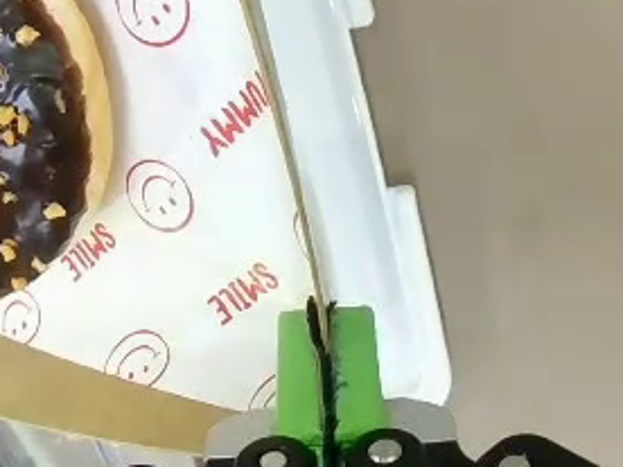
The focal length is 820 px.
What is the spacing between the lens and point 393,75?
0.46 meters

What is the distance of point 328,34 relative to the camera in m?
0.43

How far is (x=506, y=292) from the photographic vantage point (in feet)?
1.73

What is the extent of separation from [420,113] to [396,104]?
0.02 m

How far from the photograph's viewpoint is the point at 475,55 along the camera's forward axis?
45.5 cm

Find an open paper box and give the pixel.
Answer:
(55,393)

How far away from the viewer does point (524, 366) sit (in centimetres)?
55.7

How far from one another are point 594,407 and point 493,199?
0.20 metres

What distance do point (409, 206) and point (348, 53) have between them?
0.11 meters

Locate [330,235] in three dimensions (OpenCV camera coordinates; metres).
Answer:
(0.012, 0.002, 0.486)

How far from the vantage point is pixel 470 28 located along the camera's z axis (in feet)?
1.47

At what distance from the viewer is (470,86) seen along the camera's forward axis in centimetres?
46.4

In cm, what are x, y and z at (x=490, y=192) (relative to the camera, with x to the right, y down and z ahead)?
(11.0, -2.3, 49.5)

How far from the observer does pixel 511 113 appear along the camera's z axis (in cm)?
47.2
